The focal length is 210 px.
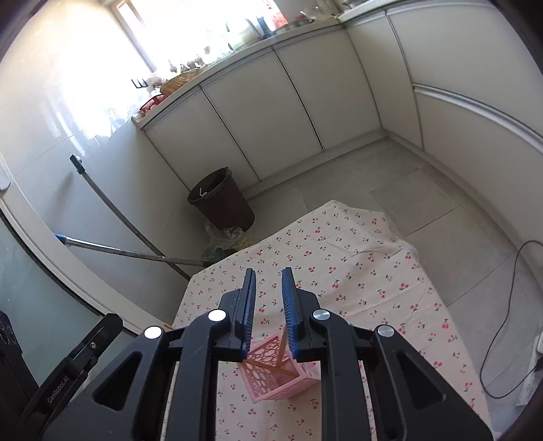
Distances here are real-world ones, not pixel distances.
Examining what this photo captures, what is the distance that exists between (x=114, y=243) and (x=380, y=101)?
1.37 m

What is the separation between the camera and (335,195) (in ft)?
3.16

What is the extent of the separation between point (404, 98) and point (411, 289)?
32.49 inches

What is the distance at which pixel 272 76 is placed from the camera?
0.85 m

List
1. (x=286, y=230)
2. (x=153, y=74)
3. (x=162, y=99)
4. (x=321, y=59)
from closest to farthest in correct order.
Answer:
1. (x=286, y=230)
2. (x=321, y=59)
3. (x=162, y=99)
4. (x=153, y=74)

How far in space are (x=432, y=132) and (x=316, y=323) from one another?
36.16 inches

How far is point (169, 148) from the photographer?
3.338 feet

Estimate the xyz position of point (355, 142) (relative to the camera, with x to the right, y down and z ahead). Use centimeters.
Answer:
(49.4, -46.3, 110.8)

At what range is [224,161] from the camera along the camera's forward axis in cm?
111.0

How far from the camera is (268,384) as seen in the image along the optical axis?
0.783 feet

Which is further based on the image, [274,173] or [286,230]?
[274,173]

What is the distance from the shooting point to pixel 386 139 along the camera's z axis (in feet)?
3.58

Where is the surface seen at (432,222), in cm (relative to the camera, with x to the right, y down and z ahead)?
(58.7, 0.2, 60.2)

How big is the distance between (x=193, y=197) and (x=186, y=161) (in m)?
0.23

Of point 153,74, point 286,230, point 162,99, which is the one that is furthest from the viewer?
point 153,74

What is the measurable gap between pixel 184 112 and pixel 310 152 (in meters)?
0.72

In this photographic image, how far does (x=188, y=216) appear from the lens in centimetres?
107.8

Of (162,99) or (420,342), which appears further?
(162,99)

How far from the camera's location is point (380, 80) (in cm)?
74.6

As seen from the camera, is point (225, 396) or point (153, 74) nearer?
point (225, 396)

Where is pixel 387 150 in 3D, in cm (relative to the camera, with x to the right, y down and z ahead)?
(65.7, -39.9, 101.5)

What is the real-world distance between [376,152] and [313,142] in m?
0.37

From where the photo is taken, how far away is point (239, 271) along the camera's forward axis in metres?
0.51
